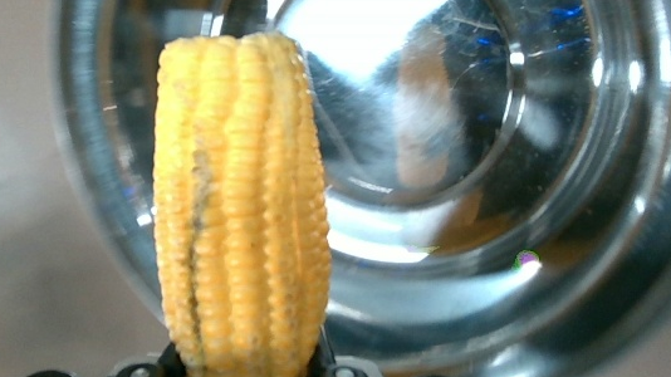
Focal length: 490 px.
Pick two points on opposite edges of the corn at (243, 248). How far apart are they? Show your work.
Actual size: about 4.3 cm
Edge pixels: (157, 255), (326, 242)
Size in pixels = sqrt((326 - 157)^2 + (255 - 242)^2) = 169 px
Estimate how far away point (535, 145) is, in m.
0.221
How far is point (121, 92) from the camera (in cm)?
23.6
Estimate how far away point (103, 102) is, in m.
0.233
